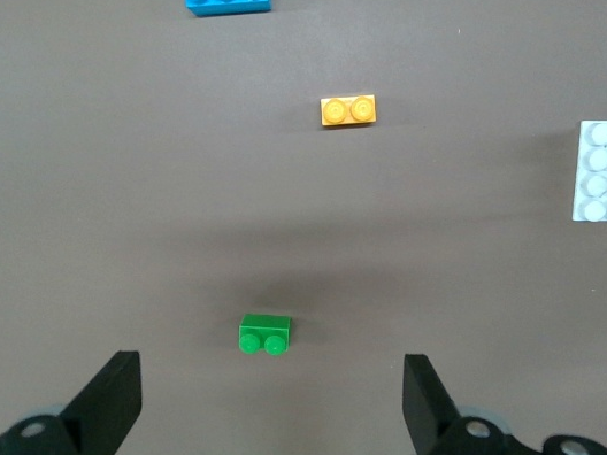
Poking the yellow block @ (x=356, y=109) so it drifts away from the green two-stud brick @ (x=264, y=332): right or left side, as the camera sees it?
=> Left.
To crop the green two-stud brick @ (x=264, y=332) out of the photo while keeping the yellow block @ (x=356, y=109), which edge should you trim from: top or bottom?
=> Bottom.
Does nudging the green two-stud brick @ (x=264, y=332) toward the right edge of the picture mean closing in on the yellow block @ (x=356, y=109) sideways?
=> Yes.
